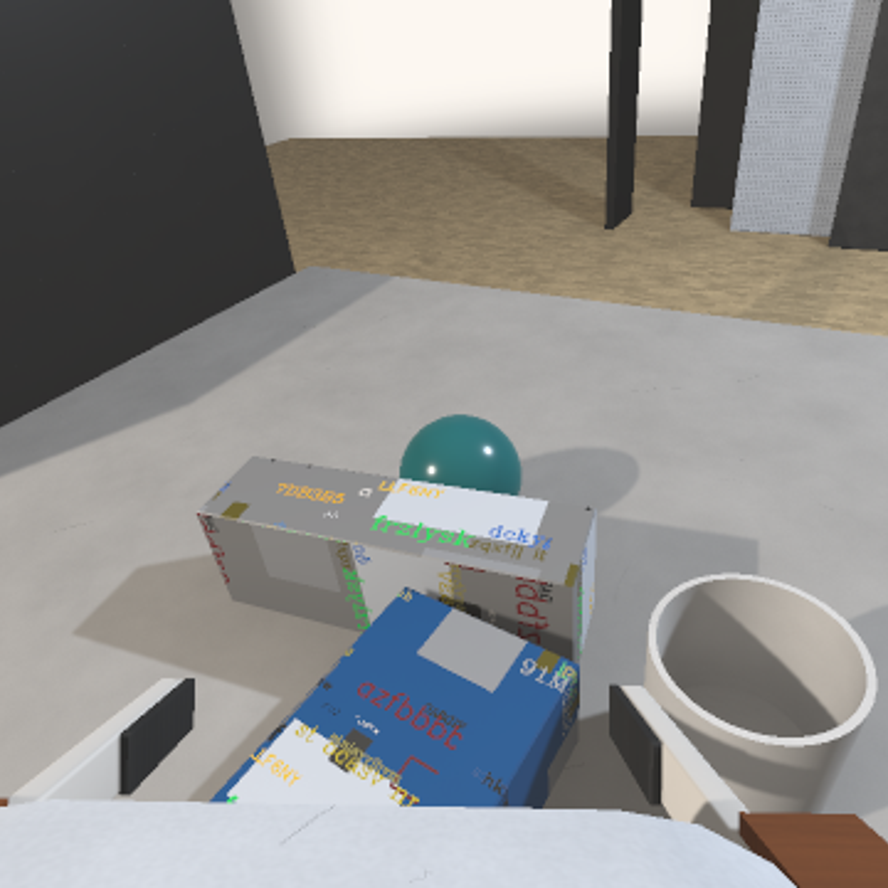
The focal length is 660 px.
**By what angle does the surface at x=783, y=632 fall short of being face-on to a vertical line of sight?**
89°

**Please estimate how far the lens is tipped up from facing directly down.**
56°

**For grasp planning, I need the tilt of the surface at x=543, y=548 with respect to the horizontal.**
0°

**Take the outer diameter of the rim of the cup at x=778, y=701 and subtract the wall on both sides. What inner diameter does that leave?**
62 millimeters

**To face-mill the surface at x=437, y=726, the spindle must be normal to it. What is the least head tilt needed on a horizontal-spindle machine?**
90°

